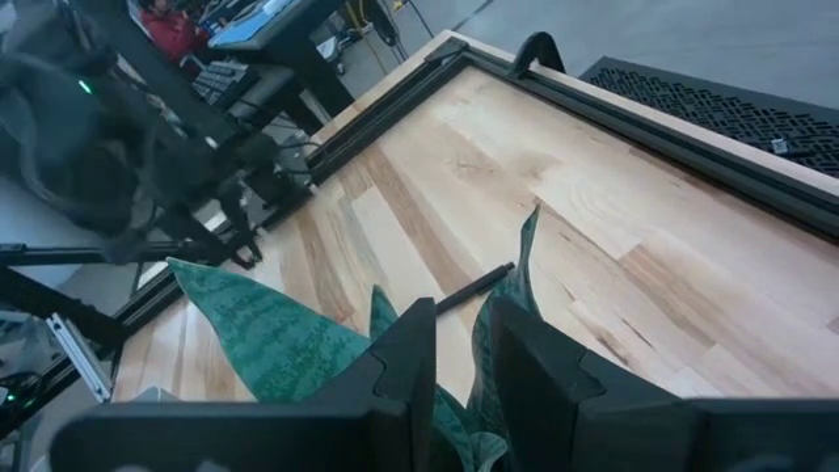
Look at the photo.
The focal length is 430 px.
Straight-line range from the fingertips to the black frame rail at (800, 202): 0.30 meters.
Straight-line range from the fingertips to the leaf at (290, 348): 0.09 meters.
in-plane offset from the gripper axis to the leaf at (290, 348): 0.06 meters left / 0.04 meters down.
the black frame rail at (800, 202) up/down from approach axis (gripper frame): 0.02 meters down.
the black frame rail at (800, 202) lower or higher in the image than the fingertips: Higher.
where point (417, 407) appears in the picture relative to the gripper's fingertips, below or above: Below.
